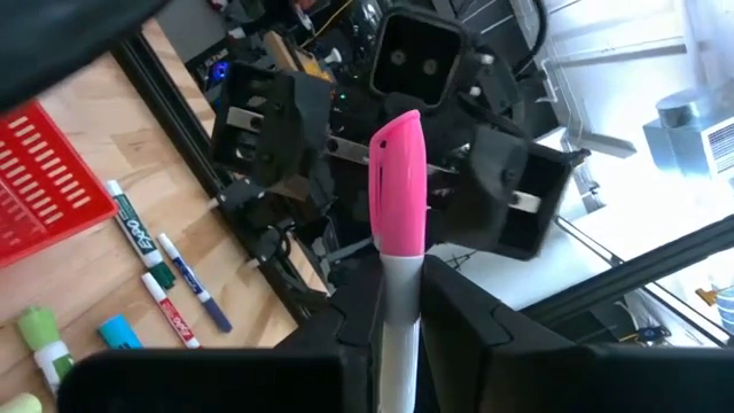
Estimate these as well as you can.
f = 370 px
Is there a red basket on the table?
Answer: Yes, at the left.
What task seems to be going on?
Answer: A gripper is holding up a marker, perhaps to sort or put away the markers on the table.
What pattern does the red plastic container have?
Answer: It has rows of slotted openings.
How far away does point <353, 316> sit from the point where this was shot?
Answer: About 6.8 cm
